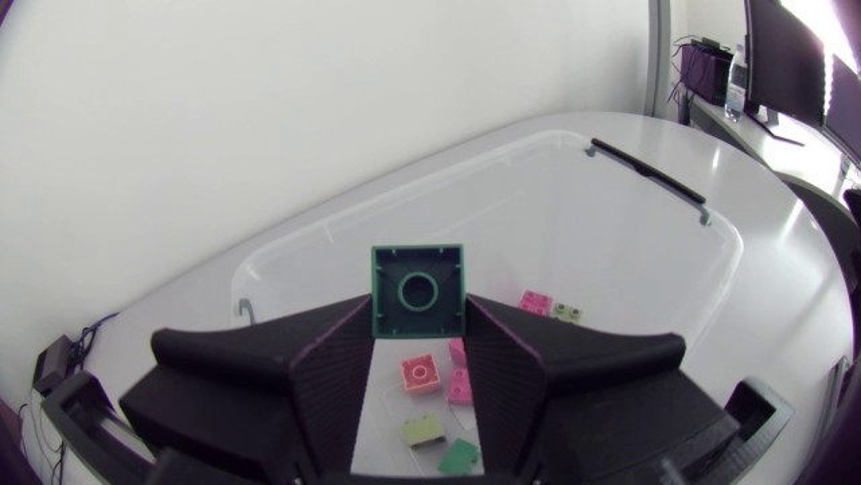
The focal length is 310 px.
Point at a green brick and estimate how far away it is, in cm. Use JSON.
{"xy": [419, 286], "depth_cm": 10.3}
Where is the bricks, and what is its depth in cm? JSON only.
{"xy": [421, 373], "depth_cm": 25.3}
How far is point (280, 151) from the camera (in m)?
0.475
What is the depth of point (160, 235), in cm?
41.1
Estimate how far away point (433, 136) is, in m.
0.615
